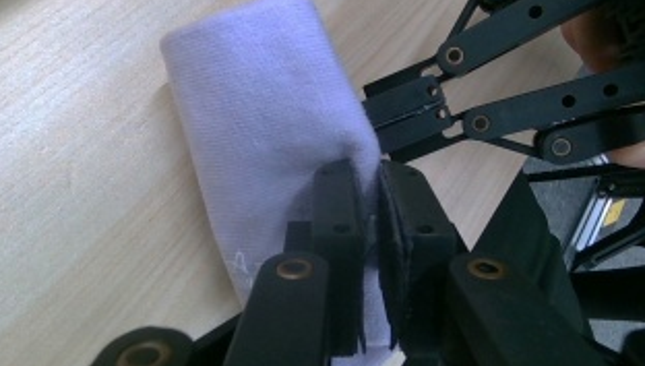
Q1. What distance separates the point at x=38, y=253 from the camera?
Options: 24.3 cm | 8.2 cm | 16.9 cm | 11.8 cm
A1. 11.8 cm

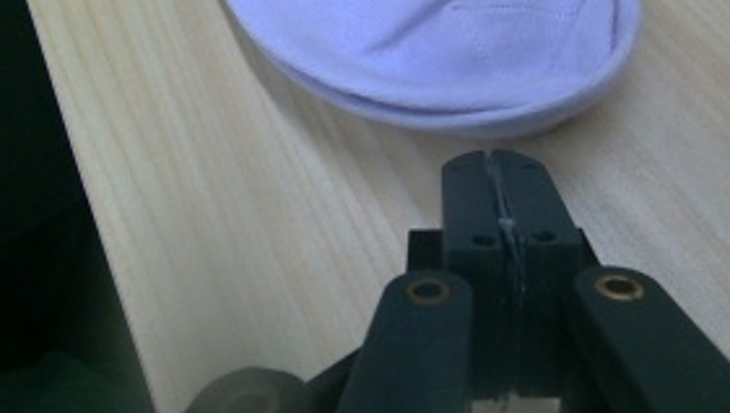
Q2. What distance separates the point at x=510, y=32 from the camera?
Options: 55.8 cm | 26.1 cm | 12.2 cm
A2. 12.2 cm

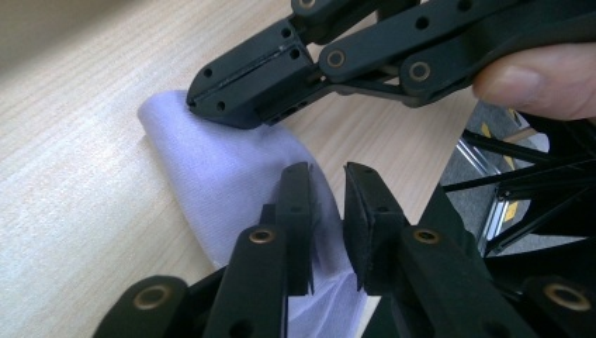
Q3. What distance separates the point at x=516, y=273 from the camera?
Options: 35.9 cm | 23.1 cm
A3. 35.9 cm

